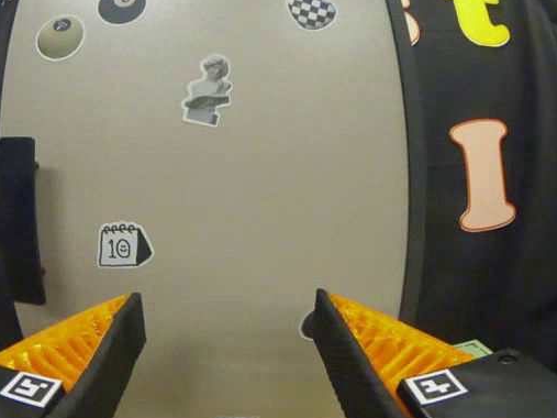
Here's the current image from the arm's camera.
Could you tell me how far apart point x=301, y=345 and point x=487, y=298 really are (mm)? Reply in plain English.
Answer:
The 3D distance between point x=301, y=345 and point x=487, y=298 comes to 680 mm.
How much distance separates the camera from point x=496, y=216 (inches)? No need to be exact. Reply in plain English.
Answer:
Point x=496, y=216 has a depth from the camera of 25 in.
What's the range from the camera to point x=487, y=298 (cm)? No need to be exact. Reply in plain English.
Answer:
Looking through the camera, point x=487, y=298 is about 71 cm away.
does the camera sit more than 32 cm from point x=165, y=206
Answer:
nope
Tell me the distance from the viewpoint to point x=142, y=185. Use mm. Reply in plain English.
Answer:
The camera sees point x=142, y=185 at a depth of 224 mm.
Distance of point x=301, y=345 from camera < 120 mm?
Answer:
nope
